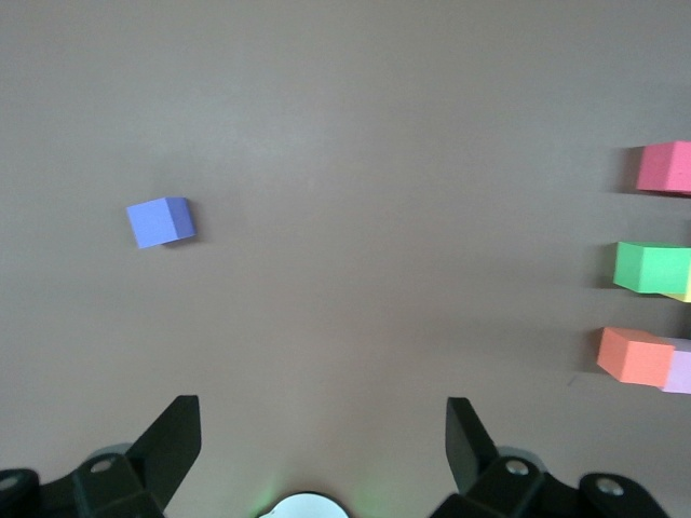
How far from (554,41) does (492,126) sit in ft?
0.441

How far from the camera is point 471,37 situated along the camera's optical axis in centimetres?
56.6

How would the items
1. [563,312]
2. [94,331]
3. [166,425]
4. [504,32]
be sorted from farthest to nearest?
[94,331], [563,312], [504,32], [166,425]

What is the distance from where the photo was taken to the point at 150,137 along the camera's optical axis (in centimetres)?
61.8

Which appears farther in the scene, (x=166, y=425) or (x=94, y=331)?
(x=94, y=331)

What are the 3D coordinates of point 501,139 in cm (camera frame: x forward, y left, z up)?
(58.5, -21.4, 17.4)

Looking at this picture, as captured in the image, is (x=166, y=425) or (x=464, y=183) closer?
(x=166, y=425)

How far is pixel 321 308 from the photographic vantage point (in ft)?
2.112

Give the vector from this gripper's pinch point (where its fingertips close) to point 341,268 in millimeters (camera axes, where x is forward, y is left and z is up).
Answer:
(466, 1, 55)

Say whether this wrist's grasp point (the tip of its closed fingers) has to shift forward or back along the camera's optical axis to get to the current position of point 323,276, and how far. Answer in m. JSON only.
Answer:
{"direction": "forward", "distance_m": 0.471}

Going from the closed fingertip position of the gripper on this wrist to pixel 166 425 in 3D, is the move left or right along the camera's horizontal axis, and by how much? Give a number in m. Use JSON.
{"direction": "left", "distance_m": 0.045}

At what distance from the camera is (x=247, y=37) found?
586mm

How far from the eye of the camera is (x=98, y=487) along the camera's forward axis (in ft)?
0.319

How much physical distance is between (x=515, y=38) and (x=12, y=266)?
83.4 centimetres

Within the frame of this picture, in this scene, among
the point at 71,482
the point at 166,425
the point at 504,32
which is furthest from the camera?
the point at 504,32

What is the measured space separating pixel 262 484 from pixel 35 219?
56.5 cm

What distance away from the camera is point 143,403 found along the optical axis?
27.25 inches

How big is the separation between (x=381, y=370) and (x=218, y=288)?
28.4cm

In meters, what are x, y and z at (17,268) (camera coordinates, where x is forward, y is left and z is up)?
(0.667, 0.533, -0.007)

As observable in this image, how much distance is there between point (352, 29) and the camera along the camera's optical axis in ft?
1.885

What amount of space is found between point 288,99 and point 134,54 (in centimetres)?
23.5

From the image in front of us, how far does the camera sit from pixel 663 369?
0.561 metres

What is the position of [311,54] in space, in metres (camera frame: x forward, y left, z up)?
(0.583, 0.052, 0.293)

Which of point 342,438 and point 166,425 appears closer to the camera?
point 166,425

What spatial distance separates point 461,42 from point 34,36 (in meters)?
0.614

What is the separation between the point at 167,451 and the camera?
0.125 metres

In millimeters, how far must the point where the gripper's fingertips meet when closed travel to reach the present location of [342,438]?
560
